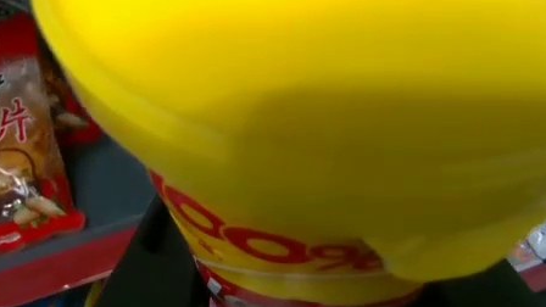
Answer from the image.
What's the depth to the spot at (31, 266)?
The distance between the lens and the spot at (31, 266) is 36.3 cm.
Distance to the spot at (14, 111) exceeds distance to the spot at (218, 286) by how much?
Relative to the camera, the spot at (14, 111) is deeper than the spot at (218, 286) by 32.7 cm.
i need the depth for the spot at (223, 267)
As far as I can tell, the spot at (223, 267) is 6.4 cm from the camera.
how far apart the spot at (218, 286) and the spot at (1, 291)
The distance of the spot at (218, 286) from the spot at (1, 291) is about 40.1 cm.
